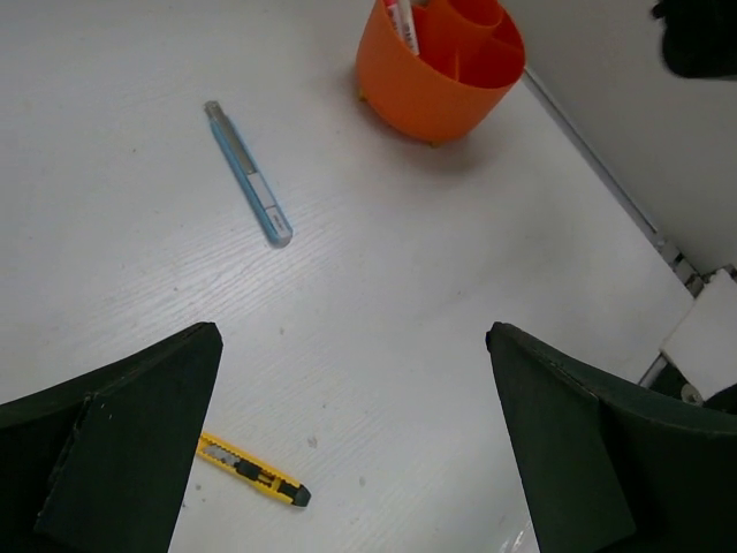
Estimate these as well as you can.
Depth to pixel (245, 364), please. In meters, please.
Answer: 0.322
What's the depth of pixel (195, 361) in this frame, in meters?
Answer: 0.129
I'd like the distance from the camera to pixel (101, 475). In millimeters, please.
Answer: 85
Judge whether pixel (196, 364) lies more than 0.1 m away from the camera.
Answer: Yes.
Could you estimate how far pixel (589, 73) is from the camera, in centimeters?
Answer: 57.6
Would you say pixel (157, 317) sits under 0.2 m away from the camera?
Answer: No.
